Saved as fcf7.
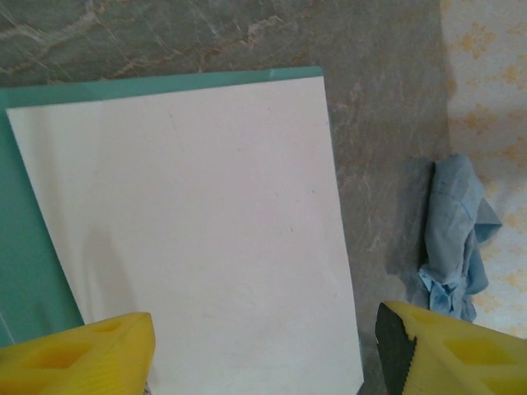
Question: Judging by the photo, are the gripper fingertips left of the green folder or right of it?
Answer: right

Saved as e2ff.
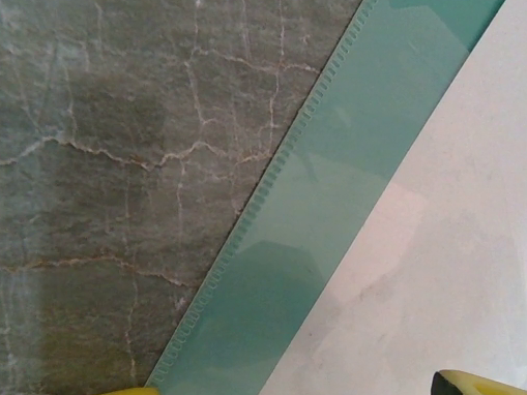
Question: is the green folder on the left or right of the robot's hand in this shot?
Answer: right

